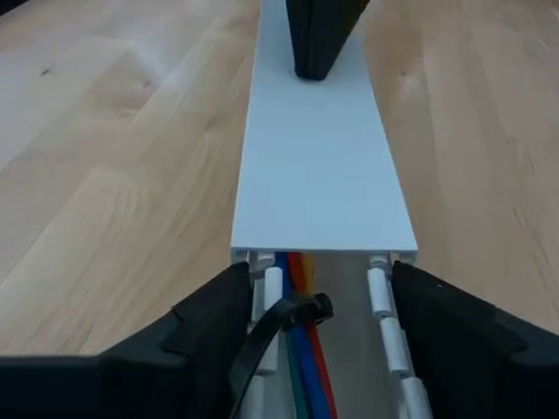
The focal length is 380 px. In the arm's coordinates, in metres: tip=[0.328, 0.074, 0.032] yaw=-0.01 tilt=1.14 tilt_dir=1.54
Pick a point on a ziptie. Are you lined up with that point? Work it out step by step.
Ziptie: pixel (288, 320)
Spot straight below the gripper: (324, 278)
Error right in the picture ~ -0.011 m
Error up in the picture ~ -0.013 m
Picture right, in the arm's axes = (cos(yaw), sin(yaw)) = (cos(-0.01), sin(-0.01)) = (1.000, -0.010)
Picture up, in the arm's axes = (-sin(yaw), cos(yaw)) = (0.010, 1.000)
Move = error right * picture right + error up * picture up = -0.011 * (1.000, -0.010) + (-0.013) * (0.010, 1.000) = (-0.011, -0.013) m
Goal = tip + move = (0.328, 0.074) + (-0.011, -0.013) = (0.317, 0.061) m
Distance to move = sqrt((-0.011)**2 + (-0.013)**2) = 0.017 m
Lined up (within 0.02 m)? 0.017 < 0.02, so yes
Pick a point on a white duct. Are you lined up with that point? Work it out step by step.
White duct: pixel (323, 151)
Spot straight below the gripper: (324, 278)
Error right in the picture ~ 0.001 m
Error up in the picture ~ 0.042 m
Picture right, in the arm's axes = (cos(yaw), sin(yaw)) = (cos(-0.01), sin(-0.01)) = (1.000, -0.010)
Picture up, in the arm's axes = (-sin(yaw), cos(yaw)) = (0.010, 1.000)
Move = error right * picture right + error up * picture up = 0.001 * (1.000, -0.010) + 0.042 * (0.010, 1.000) = (0.001, 0.042) m
Goal = tip + move = (0.328, 0.074) + (0.001, 0.042) = (0.329, 0.116) m
Distance to move = sqrt(0.001**2 + 0.042**2) = 0.042 m
Lined up (within 0.02 m)? 0.042 >= 0.02, so no
